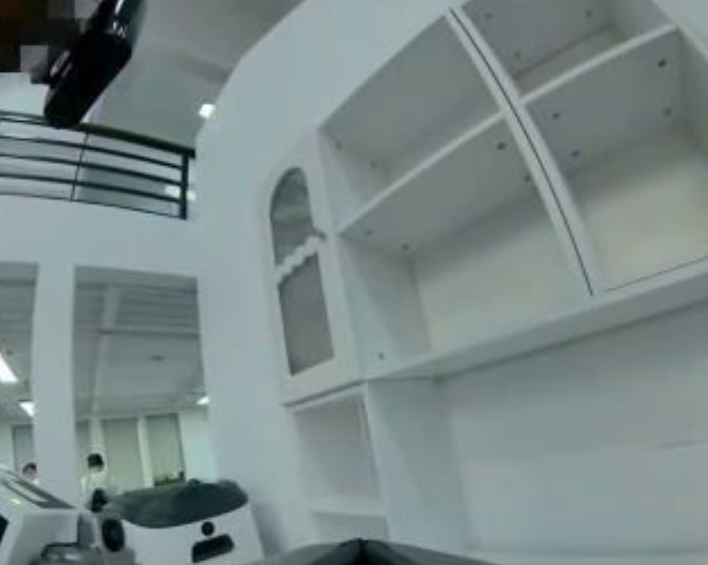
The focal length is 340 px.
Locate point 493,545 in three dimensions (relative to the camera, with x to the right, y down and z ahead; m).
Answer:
(0.304, 0.547, 0.549)

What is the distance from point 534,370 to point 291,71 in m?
1.660

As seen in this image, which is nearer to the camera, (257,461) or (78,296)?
(257,461)

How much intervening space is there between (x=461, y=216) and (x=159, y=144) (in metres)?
2.746

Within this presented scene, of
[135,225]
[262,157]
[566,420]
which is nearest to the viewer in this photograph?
[566,420]

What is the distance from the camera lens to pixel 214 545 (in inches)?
35.38

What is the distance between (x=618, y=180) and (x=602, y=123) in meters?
0.113

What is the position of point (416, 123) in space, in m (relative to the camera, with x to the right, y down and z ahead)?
(0.150, -0.402, 0.856)

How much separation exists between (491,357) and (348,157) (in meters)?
0.596

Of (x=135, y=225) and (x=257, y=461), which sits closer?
(x=257, y=461)

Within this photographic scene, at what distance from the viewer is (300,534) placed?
103.4cm

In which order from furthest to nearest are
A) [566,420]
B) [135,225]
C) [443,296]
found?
[135,225]
[443,296]
[566,420]

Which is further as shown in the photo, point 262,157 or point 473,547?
point 262,157

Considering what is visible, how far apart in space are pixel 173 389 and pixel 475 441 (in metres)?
5.014

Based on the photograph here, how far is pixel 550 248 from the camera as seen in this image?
624 millimetres

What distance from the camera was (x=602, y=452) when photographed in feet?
1.534

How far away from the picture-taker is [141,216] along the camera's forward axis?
81.29 inches

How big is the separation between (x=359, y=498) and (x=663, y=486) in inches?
24.56

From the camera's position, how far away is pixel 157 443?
439.0 centimetres

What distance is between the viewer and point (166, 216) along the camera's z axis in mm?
2184

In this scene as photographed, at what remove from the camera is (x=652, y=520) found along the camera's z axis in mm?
363

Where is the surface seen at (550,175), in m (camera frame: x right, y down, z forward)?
(0.256, -0.154, 0.430)

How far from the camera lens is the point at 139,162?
2.462 metres
